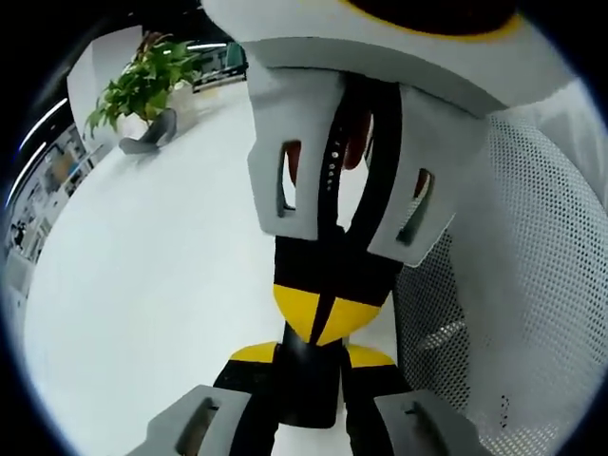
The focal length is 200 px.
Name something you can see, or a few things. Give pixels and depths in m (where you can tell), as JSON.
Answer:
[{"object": "broad white table", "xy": [162, 285], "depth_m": 0.147}, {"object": "slim black remote control", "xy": [309, 397], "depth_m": 0.085}, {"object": "green leafy potted plant", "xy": [142, 90]}]

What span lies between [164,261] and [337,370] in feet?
0.610

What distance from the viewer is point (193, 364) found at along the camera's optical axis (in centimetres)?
11.1

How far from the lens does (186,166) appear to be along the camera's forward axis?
26.7 cm

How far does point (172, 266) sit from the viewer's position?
0.160m

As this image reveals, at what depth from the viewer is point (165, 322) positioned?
0.419ft

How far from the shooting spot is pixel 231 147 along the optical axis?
0.955ft

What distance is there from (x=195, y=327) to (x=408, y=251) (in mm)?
155

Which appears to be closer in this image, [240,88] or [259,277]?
[259,277]

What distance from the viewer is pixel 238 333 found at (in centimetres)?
12.9

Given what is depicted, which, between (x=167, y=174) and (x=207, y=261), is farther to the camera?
(x=167, y=174)

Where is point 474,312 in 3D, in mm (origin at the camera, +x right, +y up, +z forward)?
(143, -59, 132)

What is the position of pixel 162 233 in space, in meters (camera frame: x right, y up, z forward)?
(-0.177, 0.015, 0.184)

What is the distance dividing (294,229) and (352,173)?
200 millimetres

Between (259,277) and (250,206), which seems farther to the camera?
(250,206)

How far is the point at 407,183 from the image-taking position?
0.054 metres

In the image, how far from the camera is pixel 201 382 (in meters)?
0.104
